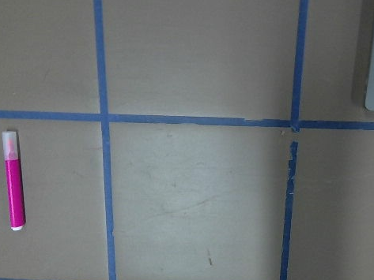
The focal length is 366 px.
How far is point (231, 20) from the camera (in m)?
0.43
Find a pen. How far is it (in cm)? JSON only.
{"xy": [13, 181], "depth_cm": 47.0}
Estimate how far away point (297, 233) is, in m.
0.49
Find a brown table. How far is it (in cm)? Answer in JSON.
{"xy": [198, 200], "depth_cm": 47.9}
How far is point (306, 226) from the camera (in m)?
0.48
